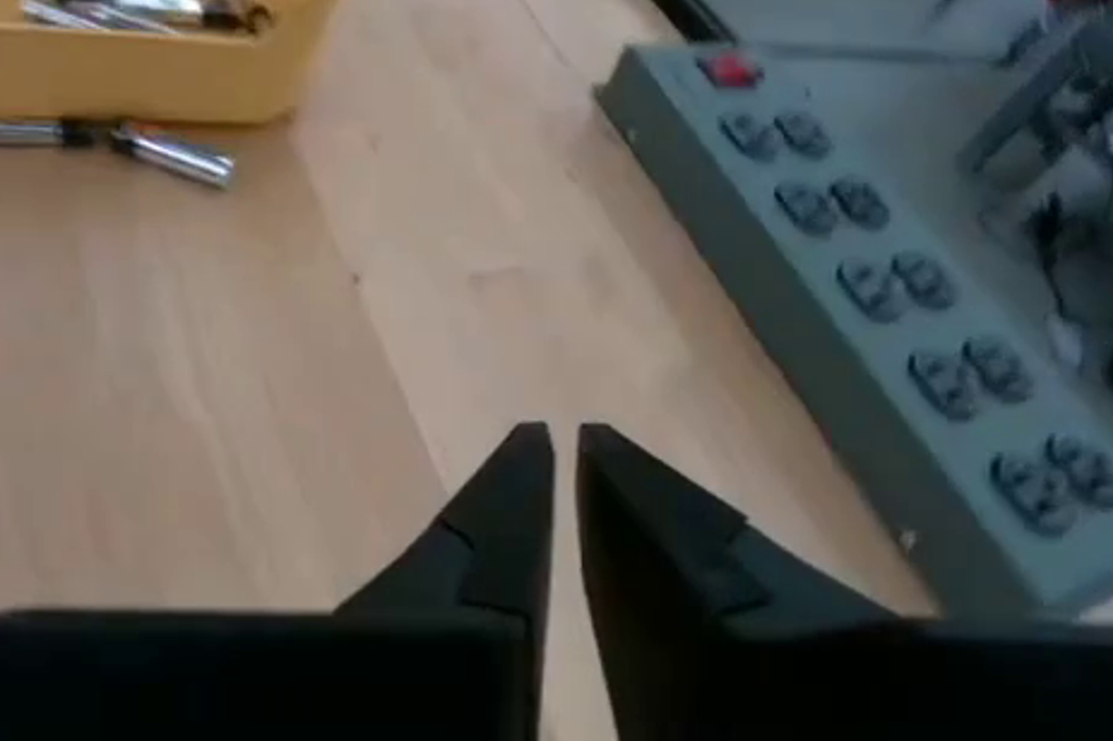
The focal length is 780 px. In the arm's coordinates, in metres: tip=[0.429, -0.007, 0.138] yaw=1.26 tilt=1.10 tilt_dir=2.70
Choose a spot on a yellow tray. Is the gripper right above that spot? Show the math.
Yellow tray: pixel (78, 32)
Going straight down, the gripper lands at: (395, 720)
Gap right in the image ≈ -0.138 m
Gap up in the image ≈ 0.191 m
Image right, in the arm's axes = (cos(yaw), sin(yaw)) = (cos(1.26), sin(1.26)) = (0.306, 0.952)
Image up, in the arm's axes = (-sin(yaw), cos(yaw)) = (-0.952, 0.306)
Move = gap right × image right + gap up × image up = -0.138 × (0.306, 0.952) + 0.191 × (-0.952, 0.306) = (-0.224, -0.073) m
Target = tip + move = (0.429, -0.007) + (-0.224, -0.073) = (0.205, -0.080) m
Length of the move = √((-0.224)² + (-0.073)²) = 0.236 m
Lined up (within 0.02 m)? 0.236 ≥ 0.02, so no
